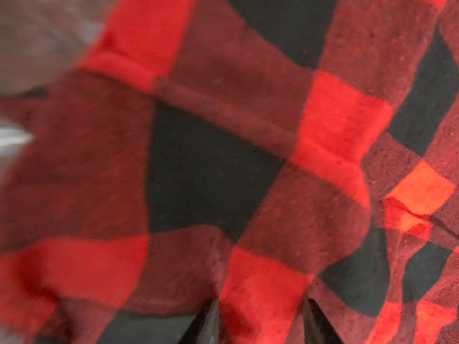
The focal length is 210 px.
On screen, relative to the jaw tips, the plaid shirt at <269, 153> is higher.
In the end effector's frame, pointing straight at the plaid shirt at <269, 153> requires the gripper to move up.
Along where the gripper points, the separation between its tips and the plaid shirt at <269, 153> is 2 cm.
